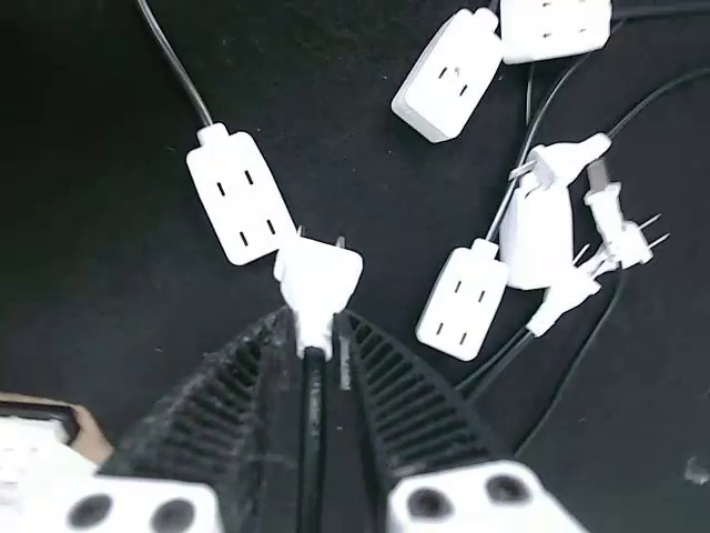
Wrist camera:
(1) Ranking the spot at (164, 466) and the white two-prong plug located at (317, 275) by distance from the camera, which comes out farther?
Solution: The white two-prong plug located at (317, 275)
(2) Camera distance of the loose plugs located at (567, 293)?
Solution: About 260 mm
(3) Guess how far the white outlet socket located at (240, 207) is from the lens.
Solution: About 202 mm
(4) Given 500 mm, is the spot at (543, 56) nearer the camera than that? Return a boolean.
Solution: True
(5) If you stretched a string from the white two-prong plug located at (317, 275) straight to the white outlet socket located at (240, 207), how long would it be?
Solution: About 78 mm
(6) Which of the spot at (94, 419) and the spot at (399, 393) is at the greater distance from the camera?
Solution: The spot at (94, 419)
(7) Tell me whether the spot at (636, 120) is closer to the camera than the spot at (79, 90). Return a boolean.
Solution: False
